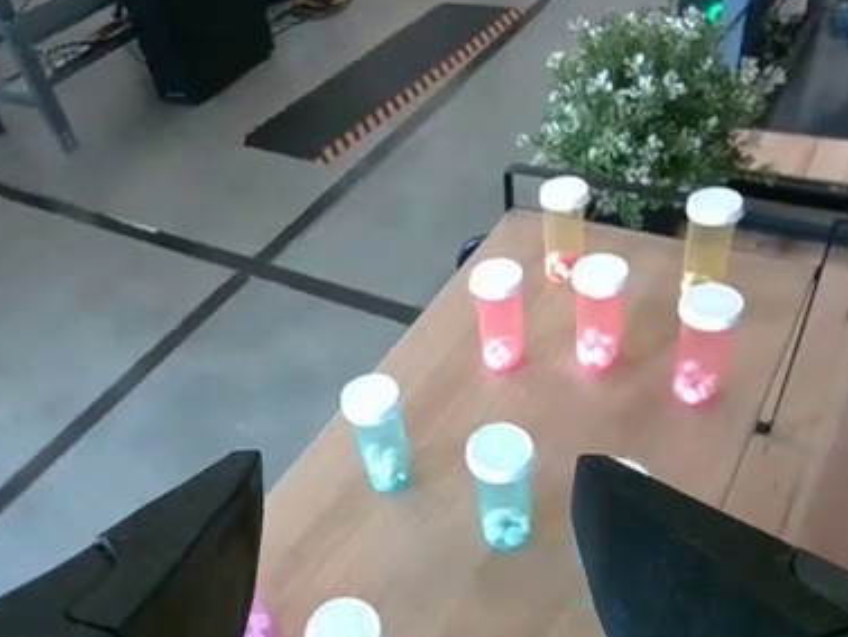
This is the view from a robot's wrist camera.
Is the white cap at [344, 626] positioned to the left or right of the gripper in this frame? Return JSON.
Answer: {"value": "left"}
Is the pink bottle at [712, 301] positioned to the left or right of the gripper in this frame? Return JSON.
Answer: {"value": "right"}
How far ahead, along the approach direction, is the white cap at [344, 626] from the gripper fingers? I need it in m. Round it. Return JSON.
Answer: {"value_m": 0.11}
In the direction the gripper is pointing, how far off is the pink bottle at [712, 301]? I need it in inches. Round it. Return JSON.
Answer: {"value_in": 9}
